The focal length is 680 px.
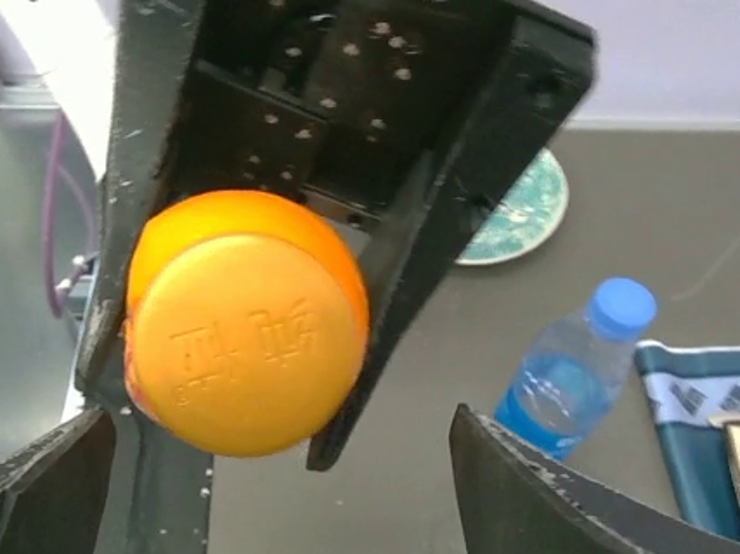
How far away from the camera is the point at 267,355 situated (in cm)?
11.2

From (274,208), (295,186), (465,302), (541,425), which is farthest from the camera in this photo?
(465,302)

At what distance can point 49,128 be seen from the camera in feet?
2.43

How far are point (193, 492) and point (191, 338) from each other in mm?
449

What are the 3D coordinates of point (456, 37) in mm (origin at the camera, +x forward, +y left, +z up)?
(170, -20, 57)

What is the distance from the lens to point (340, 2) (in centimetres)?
16.7

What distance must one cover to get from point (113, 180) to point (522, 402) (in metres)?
0.36

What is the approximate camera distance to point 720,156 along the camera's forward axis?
807 mm

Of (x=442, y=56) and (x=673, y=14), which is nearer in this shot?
(x=442, y=56)

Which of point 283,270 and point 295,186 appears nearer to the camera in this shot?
point 283,270

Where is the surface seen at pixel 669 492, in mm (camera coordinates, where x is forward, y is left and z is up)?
(558, -240, -174)

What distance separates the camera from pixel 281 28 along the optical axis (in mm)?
183

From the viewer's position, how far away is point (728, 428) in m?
0.57

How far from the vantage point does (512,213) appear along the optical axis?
0.71 m

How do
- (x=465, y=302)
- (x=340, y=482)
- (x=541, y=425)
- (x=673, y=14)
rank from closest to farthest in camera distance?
(x=541, y=425) → (x=340, y=482) → (x=465, y=302) → (x=673, y=14)

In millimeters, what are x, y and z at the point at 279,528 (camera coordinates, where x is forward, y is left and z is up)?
(507, 69, -194)

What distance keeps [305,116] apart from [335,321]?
9.3cm

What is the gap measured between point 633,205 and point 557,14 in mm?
627

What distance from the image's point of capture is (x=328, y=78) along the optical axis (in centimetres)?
18.2

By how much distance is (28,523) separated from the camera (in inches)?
3.66

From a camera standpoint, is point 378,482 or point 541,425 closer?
point 541,425

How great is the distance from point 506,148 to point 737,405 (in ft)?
1.78

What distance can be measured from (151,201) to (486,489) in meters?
0.10
